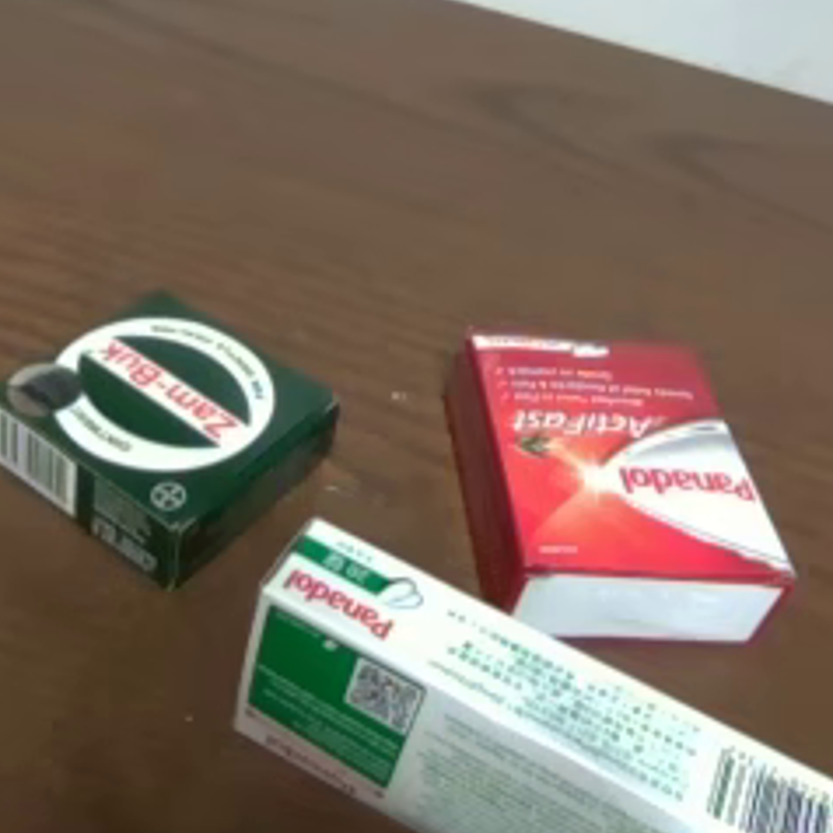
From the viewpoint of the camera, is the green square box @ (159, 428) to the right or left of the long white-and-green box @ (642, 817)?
left
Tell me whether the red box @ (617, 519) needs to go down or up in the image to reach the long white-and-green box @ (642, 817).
down
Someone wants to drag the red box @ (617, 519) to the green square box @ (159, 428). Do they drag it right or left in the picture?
left
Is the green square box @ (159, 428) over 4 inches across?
no
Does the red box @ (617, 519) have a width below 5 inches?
yes
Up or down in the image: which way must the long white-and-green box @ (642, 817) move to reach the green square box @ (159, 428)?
up
